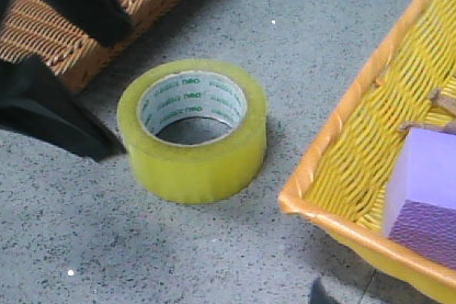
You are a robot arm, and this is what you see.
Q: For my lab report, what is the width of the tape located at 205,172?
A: about 10.4 cm
